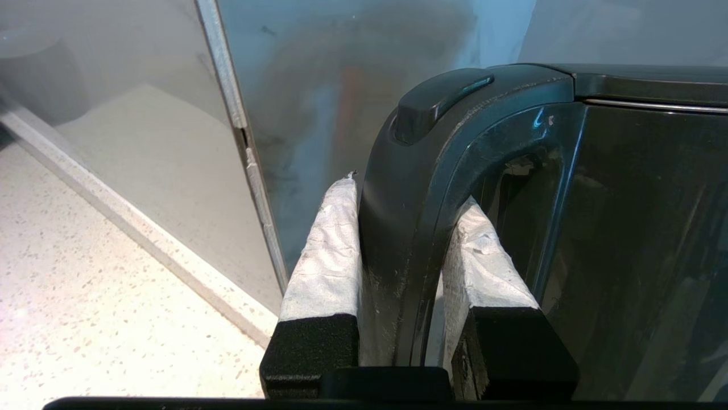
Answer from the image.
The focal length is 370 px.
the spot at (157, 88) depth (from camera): 160 mm
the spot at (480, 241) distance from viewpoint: 99 mm
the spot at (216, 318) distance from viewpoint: 315 mm
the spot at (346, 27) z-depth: 166 mm
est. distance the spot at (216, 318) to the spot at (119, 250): 133 mm
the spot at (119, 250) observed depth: 360 mm
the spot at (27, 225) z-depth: 379 mm
